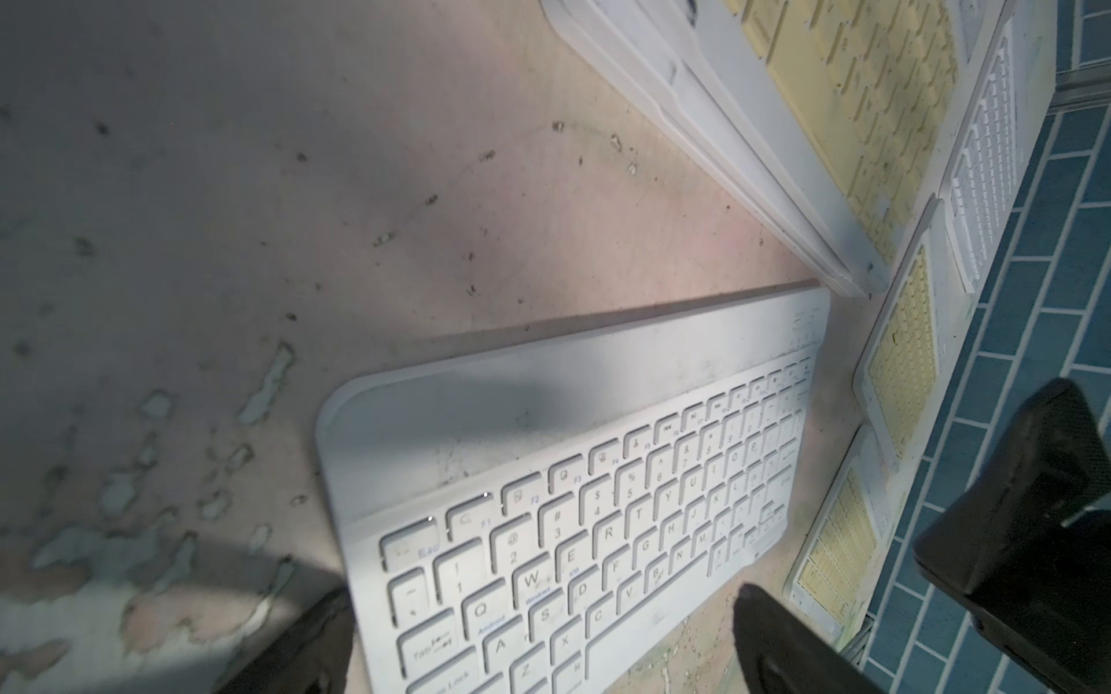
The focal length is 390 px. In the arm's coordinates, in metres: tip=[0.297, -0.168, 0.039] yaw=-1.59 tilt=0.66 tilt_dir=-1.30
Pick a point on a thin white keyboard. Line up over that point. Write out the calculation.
Thin white keyboard: at (522, 576)
Going straight down, the gripper lands at: (498, 537)
Gap right in the image ≈ 0.007 m
Gap up in the image ≈ -0.017 m
Image right, in the arm's axes = (cos(yaw), sin(yaw)) = (cos(-1.59), sin(-1.59)) = (-0.019, -1.000)
Image up, in the arm's axes = (-sin(yaw), cos(yaw)) = (1.000, -0.019)
Move = gap right × image right + gap up × image up = 0.007 × (-0.019, -1.000) + (-0.017) × (1.000, -0.019) = (-0.017, -0.007) m
Target = tip + move = (0.297, -0.168) + (-0.017, -0.007) = (0.280, -0.175) m
Distance to move = √((-0.017)² + (-0.007)²) = 0.018 m
Lined up already (within 0.02 m)? 0.018 < 0.02, so yes
